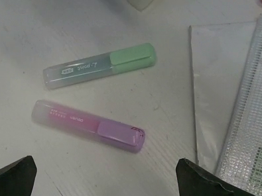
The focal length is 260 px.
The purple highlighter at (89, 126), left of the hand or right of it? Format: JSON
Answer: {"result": "left"}
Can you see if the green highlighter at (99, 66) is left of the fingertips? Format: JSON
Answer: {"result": true}
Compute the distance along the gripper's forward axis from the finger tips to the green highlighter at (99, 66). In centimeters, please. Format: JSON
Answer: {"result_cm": 14.1}
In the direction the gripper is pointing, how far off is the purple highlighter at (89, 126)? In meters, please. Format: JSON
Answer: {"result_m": 0.086}
